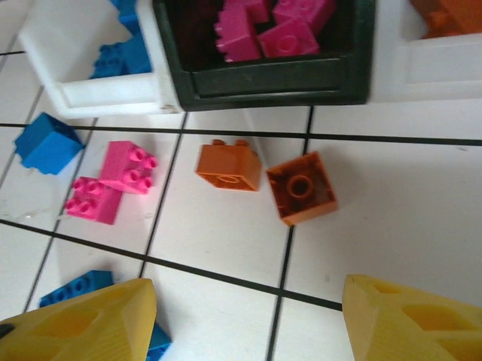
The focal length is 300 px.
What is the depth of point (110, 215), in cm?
22.7
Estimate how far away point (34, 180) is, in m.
0.28
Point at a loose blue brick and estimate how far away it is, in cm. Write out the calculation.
Pixel: (47, 143)
Edges: (26, 167), (66, 124)
Size in the image = sqrt((66 - 26)**2 + (167 - 124)**2) = 59 px
Physical size ~ 4.9 cm
Depth = focal length * physical size / size in the image = 300 * 4.9 / 59 = 24.9 cm
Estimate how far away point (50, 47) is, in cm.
23.2
